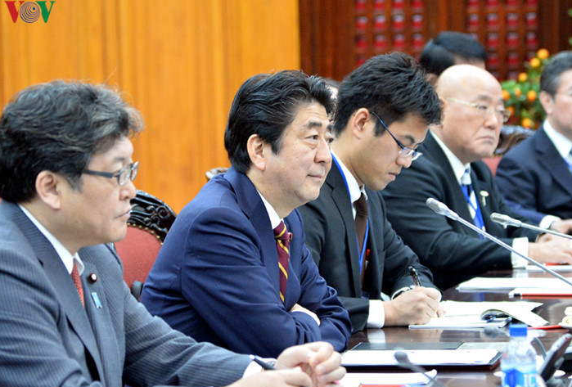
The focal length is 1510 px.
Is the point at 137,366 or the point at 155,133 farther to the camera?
the point at 155,133

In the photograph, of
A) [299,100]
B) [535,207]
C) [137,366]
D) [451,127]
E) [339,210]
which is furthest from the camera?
[535,207]

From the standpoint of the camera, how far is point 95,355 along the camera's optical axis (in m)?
2.69

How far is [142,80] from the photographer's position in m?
9.78

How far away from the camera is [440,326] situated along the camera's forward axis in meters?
4.08

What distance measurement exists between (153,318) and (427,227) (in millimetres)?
3269

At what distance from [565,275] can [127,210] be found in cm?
314

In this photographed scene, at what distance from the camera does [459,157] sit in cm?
702

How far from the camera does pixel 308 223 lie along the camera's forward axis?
4543mm

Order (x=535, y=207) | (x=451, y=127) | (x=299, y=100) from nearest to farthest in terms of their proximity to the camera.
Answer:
(x=299, y=100) < (x=451, y=127) < (x=535, y=207)

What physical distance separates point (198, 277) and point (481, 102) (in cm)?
387

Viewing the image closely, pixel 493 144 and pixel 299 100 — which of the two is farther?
pixel 493 144

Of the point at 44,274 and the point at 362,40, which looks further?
the point at 362,40

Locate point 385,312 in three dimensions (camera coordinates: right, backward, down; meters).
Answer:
(0.28, -4.22, 0.33)

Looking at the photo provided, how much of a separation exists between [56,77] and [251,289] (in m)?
6.16

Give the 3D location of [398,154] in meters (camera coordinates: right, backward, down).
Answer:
(0.37, -4.95, -0.13)

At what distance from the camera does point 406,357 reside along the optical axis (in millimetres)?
2320

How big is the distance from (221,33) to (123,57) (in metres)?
0.90

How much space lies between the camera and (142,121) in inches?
117

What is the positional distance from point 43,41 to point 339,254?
4.96 m

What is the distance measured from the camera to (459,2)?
39.5 ft

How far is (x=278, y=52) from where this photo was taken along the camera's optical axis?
36.6ft

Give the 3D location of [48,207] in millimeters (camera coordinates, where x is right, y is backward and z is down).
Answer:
(-409, -2602, 24)
